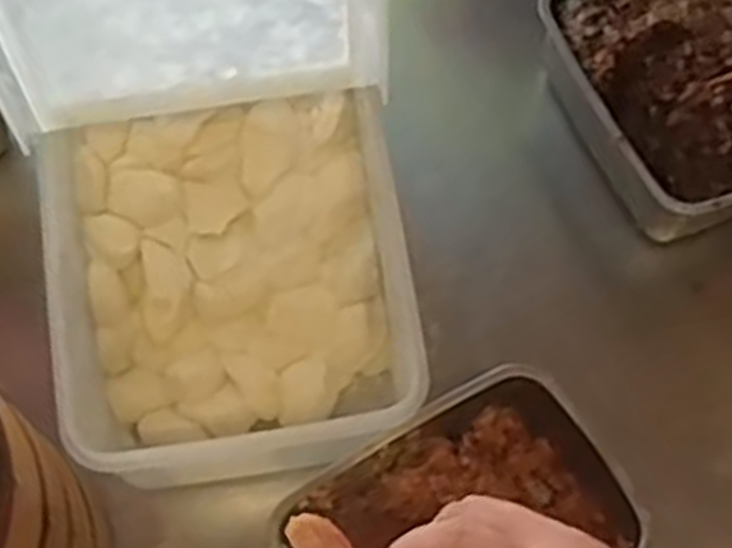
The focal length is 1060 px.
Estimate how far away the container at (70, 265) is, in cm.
62.3
